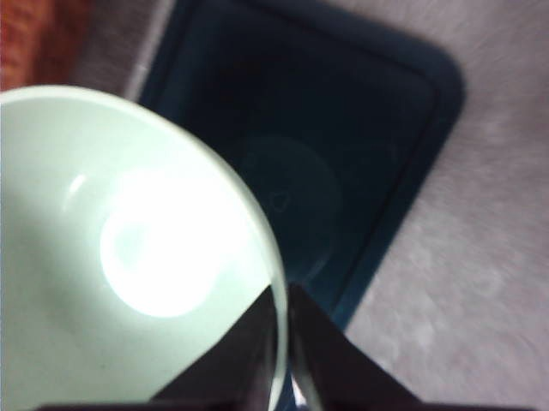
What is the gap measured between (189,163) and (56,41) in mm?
139

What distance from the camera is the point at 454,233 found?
196mm

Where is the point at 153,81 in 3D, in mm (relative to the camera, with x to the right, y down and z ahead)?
(-72, -68, 217)

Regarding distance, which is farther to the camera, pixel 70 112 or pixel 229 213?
pixel 229 213

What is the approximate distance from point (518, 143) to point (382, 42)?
0.08 meters

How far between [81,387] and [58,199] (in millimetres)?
73

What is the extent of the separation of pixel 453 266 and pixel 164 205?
0.14m

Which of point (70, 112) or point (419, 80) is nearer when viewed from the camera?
point (70, 112)

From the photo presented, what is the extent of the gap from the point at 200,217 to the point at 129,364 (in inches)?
2.61

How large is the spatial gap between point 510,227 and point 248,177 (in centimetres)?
13.4

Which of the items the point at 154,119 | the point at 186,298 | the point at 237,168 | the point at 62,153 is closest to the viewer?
the point at 154,119

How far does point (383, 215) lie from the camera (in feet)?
0.65

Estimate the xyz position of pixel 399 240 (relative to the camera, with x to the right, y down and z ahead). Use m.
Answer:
(0.061, 0.019, 0.201)

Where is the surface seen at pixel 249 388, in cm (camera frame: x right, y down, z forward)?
(-0.6, 3.4, 7.2)

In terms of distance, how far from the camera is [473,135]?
18.9 cm

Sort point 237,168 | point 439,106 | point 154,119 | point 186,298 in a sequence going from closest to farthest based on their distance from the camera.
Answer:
1. point 154,119
2. point 186,298
3. point 439,106
4. point 237,168

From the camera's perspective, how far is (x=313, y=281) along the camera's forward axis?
0.21m

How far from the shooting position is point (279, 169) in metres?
0.21

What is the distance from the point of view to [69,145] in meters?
0.14

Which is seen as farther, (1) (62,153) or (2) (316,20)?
(2) (316,20)

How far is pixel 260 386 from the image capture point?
3.26 inches

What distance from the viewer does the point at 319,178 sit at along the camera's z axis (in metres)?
0.20

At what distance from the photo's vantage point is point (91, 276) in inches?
6.51
